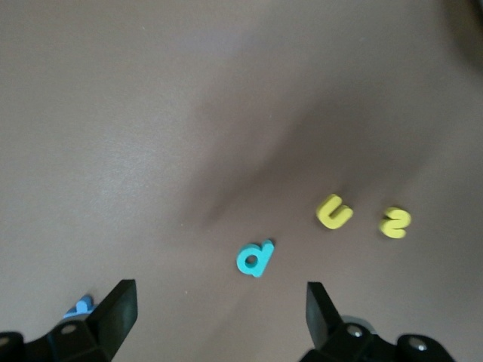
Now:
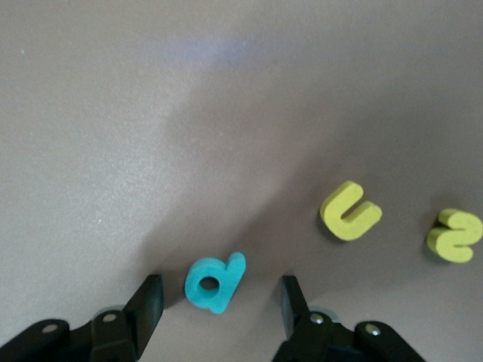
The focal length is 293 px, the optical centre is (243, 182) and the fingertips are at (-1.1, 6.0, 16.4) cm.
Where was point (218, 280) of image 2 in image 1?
[257, 256]
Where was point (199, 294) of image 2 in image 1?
[246, 266]
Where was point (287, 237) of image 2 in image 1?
[297, 228]
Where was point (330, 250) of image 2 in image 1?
[323, 235]
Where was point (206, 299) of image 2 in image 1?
[250, 269]
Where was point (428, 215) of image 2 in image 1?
[379, 211]
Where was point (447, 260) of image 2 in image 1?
[391, 237]
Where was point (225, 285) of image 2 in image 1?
[261, 259]
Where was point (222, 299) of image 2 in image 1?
[259, 268]
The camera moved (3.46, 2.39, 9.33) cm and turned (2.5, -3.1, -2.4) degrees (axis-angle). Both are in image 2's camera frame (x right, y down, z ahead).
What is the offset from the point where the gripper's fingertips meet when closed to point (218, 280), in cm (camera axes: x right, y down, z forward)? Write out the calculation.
In image 1: (257, 256)
Lens distortion: small
Without the rotation = (257, 256) rotated by (-2.5, 3.1, 2.4) degrees = (270, 271)
Parallax in x = 270 − 218 = 52 px
Pixels from centre = 270 − 243 = 27 px
Depth = (focal length × move right − pixels from centre × move ahead) / parallax = (293 × 3.46 − 27 × 9.33) / 52 = (1013.78 − 251.91) / 52 = 761.87 / 52 = 14.7 cm
Right of the camera = (x − centre x) × depth / focal length = (218 − 243) × 14.7 / 293 = -1.3 cm
Down from the camera = (y − centre y) × depth / focal length = (280 − 182) × 14.7 / 293 = 4.9 cm
Offset = (right, down, depth) − fingertips = (-1.3, 4.9, 14.7) − (-1.1, 6.0, 16.4) = (-0.2, -1.1, -1.7) cm
Between the fingers? maybe
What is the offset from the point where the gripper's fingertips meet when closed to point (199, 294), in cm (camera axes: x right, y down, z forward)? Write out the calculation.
In image 1: (246, 266)
Lens distortion: small
Without the rotation = (246, 266) rotated by (-2.5, 3.1, 2.4) degrees = (258, 281)
Parallax in x = 258 − 199 = 59 px
Pixels from centre = 258 − 243 = 15 px
Depth = (focal length × move right − pixels from centre × move ahead) / parallax = (293 × 3.46 − 15 × 9.33) / 59 = (1013.78 − 139.95) / 59 = 873.83 / 59 = 14.8 cm
Right of the camera = (x − centre x) × depth / focal length = (199 − 243) × 14.8 / 293 = -2.2 cm
Down from the camera = (y − centre y) × depth / focal length = (294 − 182) × 14.8 / 293 = 5.7 cm
Offset = (right, down, depth) − fingertips = (-2.2, 5.7, 14.8) − (-1.1, 6.0, 16.4) = (-1.1, -0.3, -1.6) cm
Between the fingers? yes
